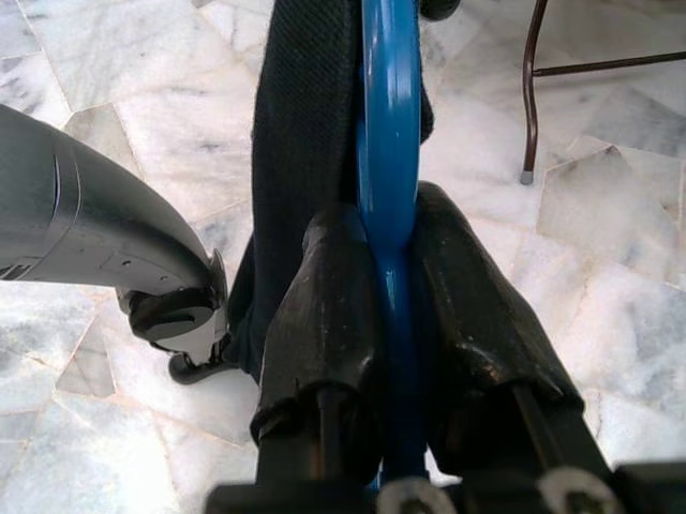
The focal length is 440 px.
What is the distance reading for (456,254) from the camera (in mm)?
66

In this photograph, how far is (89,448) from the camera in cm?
68.1

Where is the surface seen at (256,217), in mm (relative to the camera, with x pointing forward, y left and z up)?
(146, 29, 12)

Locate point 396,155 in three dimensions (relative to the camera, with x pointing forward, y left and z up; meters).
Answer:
(0.067, -0.008, 0.015)

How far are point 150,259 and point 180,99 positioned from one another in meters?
0.795

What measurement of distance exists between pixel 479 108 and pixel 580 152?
0.241 metres

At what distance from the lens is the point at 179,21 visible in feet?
3.600

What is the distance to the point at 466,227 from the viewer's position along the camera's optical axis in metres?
0.073

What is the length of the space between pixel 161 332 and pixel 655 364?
0.809 meters

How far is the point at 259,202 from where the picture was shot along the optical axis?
134mm

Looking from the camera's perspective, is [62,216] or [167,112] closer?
[62,216]

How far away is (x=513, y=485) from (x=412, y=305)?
2.9 cm

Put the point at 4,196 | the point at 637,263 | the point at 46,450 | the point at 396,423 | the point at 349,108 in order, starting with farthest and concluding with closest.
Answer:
1. the point at 637,263
2. the point at 46,450
3. the point at 4,196
4. the point at 349,108
5. the point at 396,423

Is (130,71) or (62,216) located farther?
(130,71)

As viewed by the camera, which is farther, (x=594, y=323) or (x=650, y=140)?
(x=650, y=140)

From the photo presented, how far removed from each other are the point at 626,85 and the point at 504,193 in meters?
0.480

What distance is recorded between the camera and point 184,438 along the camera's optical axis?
2.289ft

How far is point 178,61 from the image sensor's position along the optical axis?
3.383 feet

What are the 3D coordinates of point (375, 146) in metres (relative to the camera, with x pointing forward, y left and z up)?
(0.067, -0.005, 0.017)

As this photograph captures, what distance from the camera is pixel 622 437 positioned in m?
0.699

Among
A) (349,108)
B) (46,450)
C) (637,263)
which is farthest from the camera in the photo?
(637,263)

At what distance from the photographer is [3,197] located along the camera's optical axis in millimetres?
201

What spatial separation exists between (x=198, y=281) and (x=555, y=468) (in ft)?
1.124
